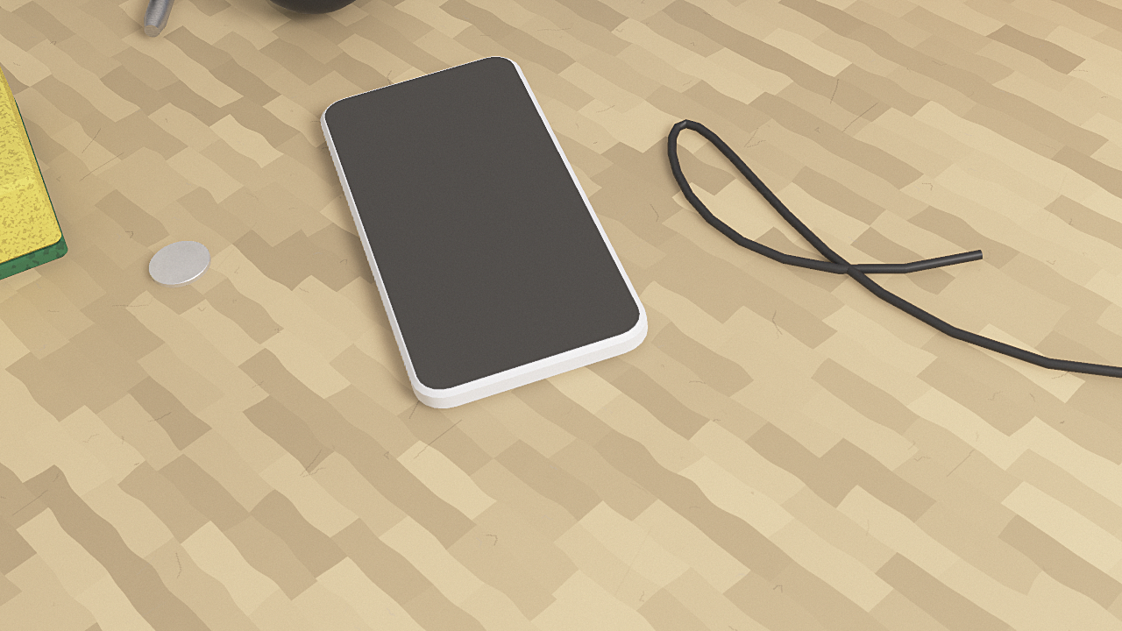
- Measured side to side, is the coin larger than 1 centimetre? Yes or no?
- Yes
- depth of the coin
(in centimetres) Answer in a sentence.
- It's roughly 56.7 centimetres from the lens.
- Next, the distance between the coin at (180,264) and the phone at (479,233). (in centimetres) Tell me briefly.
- Looks like 10.5 centimetres.
